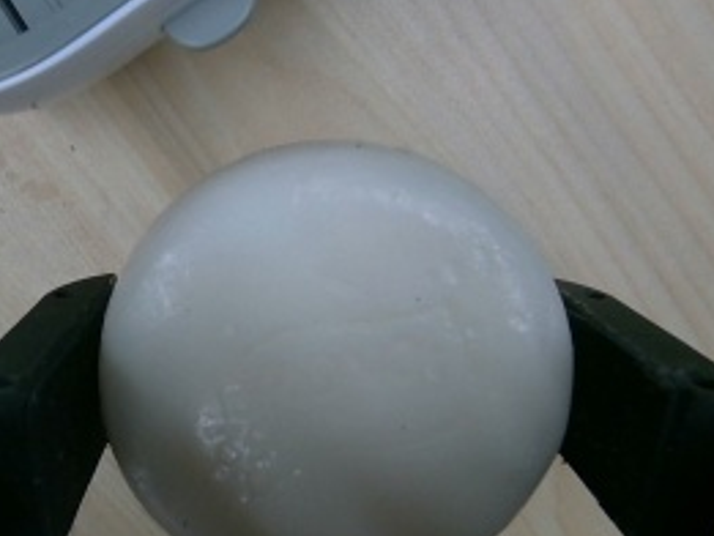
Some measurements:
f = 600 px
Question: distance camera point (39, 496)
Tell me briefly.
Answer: 6 cm, roughly.

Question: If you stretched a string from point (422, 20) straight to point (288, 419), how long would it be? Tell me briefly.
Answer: Straight line: 13 cm.

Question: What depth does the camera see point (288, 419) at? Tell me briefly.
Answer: It's about 7 cm away.

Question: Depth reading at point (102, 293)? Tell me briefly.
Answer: 8 cm, roughly.

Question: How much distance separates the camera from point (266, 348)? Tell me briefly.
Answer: About 7 cm.

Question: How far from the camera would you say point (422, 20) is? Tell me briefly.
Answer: I'd estimate 17 cm.

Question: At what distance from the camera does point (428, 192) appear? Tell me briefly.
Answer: I'd estimate 8 cm.

